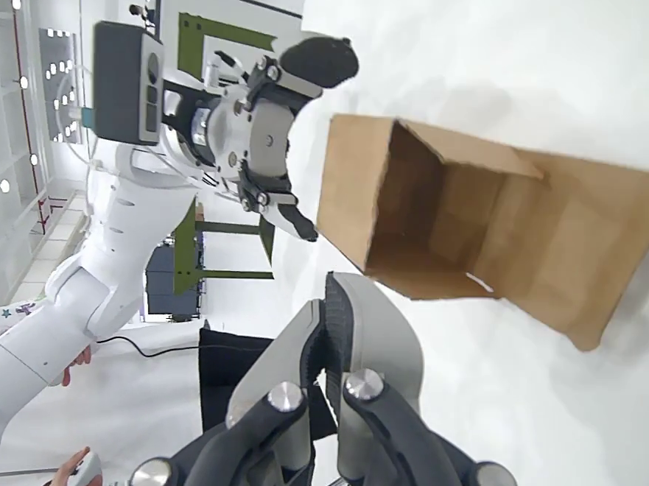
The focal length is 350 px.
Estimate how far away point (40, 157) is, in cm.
581.3
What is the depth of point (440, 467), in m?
0.065
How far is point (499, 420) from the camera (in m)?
0.212
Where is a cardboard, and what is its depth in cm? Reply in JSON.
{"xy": [438, 213], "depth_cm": 24.8}
